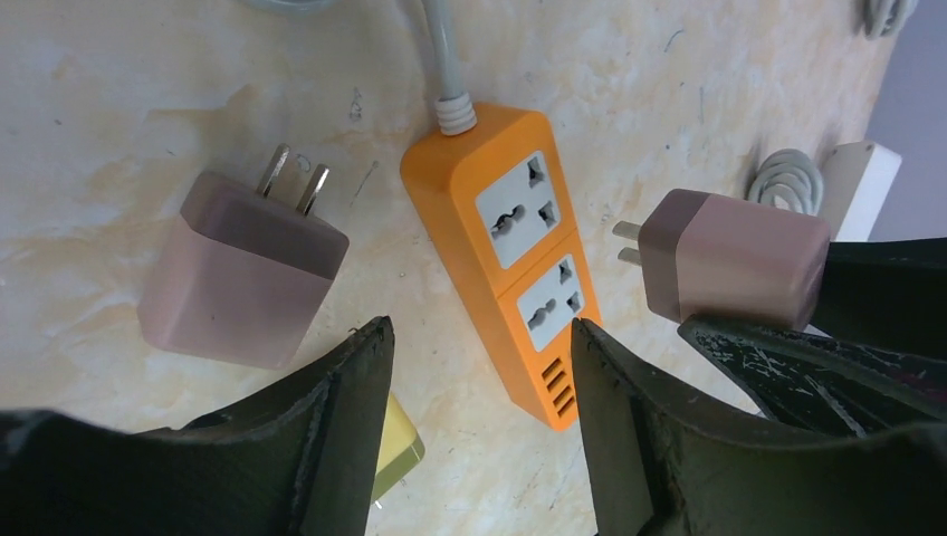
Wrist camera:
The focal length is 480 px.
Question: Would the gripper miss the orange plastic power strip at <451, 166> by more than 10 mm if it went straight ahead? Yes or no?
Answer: Yes

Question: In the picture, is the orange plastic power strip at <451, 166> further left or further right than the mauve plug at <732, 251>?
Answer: left

